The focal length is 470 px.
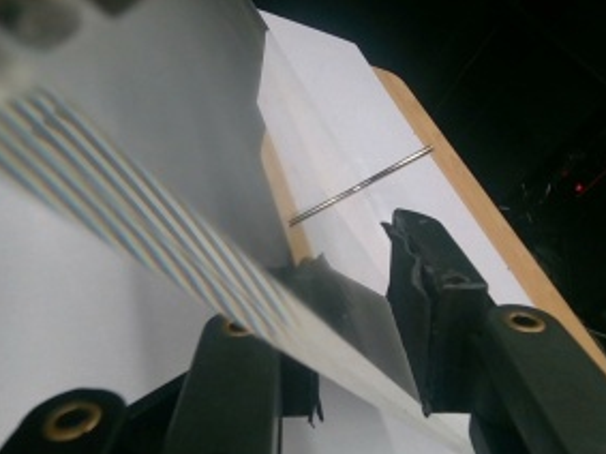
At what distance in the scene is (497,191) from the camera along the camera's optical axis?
1674 mm

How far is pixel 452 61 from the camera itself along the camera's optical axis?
146.8 cm

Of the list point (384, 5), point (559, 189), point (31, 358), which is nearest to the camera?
point (31, 358)

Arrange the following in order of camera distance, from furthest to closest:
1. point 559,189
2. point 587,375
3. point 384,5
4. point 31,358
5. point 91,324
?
point 559,189 → point 384,5 → point 91,324 → point 31,358 → point 587,375

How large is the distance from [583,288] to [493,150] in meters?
0.628

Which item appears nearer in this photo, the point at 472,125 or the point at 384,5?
the point at 384,5

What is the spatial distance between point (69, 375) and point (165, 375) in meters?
0.040

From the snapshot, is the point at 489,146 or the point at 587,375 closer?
the point at 587,375

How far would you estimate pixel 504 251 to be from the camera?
49.2 cm

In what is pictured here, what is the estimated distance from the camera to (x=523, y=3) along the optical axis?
135.1cm

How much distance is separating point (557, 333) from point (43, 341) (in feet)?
0.672

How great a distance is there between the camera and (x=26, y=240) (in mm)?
230

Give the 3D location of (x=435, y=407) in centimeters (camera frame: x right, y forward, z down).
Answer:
(2.3, 7.9, 3.1)

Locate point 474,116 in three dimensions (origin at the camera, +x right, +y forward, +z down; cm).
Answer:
(58.5, 156.8, -37.6)

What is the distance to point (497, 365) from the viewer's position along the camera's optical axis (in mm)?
64

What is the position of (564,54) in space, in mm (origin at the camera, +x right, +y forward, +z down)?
(661, 1150, -436)

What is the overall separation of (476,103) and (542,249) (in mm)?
798

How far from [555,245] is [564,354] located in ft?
7.013

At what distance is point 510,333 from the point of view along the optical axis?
2.57 inches

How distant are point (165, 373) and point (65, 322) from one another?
0.051 meters

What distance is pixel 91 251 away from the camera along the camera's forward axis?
24.2cm

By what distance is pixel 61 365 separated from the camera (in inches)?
7.86

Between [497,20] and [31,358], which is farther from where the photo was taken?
[497,20]
